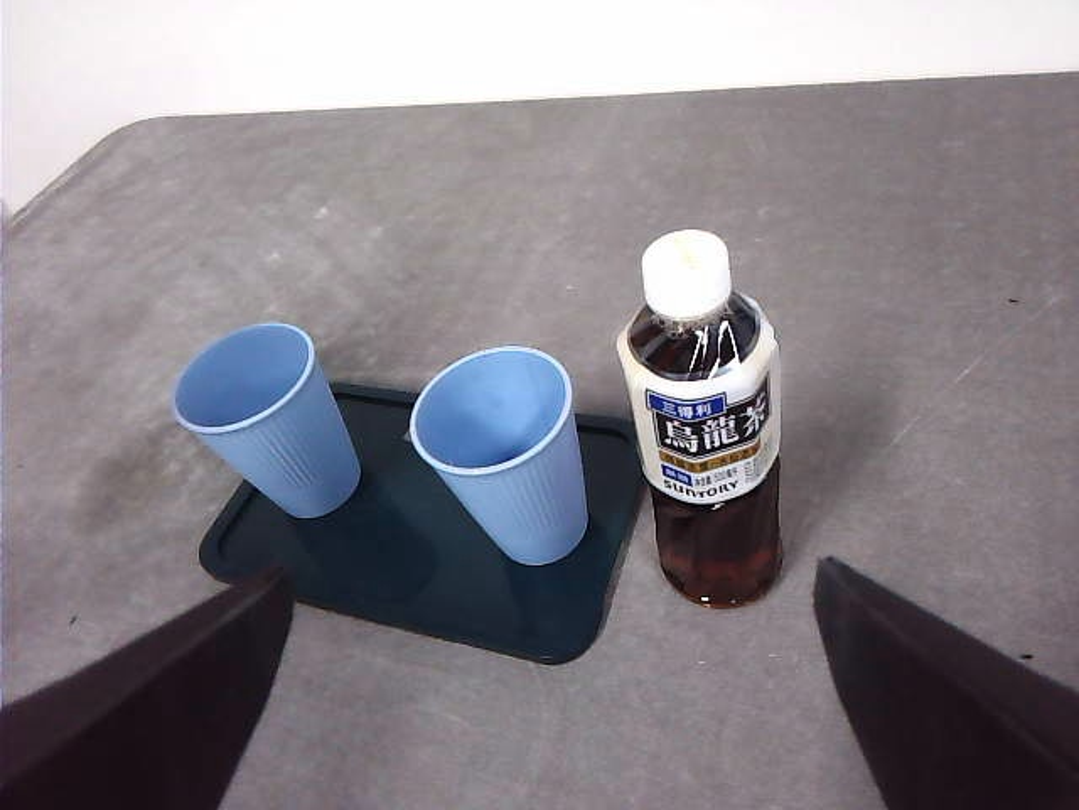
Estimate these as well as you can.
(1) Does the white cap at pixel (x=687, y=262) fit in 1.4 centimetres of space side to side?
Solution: nope
